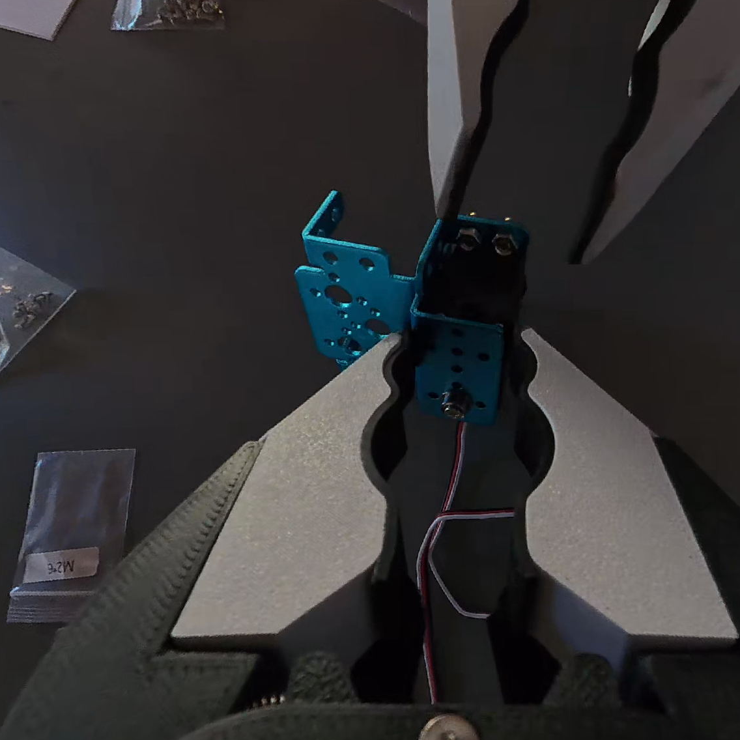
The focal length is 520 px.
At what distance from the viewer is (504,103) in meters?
0.21

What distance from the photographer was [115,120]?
269 millimetres

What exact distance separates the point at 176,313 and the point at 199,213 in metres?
0.04

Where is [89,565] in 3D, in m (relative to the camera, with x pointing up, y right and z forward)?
(-0.072, -0.097, 0.213)

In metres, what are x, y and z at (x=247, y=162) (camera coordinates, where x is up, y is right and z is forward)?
(0.088, -0.047, 0.240)

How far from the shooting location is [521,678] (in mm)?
154

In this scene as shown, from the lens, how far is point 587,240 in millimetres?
127

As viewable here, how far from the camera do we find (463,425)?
174 mm

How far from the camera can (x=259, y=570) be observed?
0.07 m

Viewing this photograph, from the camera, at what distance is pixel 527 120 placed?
0.662 feet

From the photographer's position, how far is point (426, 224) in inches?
8.05

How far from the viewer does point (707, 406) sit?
0.507 ft

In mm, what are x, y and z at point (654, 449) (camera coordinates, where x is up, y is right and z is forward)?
(-14, 50, 84)
